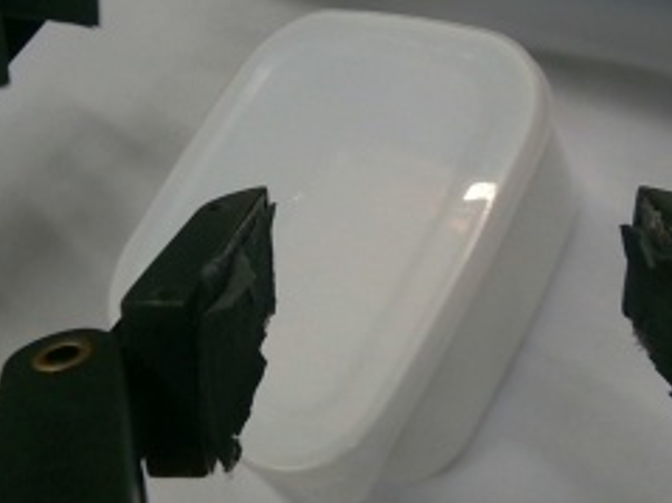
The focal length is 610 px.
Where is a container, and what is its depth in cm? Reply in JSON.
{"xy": [380, 116], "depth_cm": 16.8}
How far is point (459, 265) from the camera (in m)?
0.136
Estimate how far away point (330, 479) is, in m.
0.134
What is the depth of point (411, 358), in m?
0.134
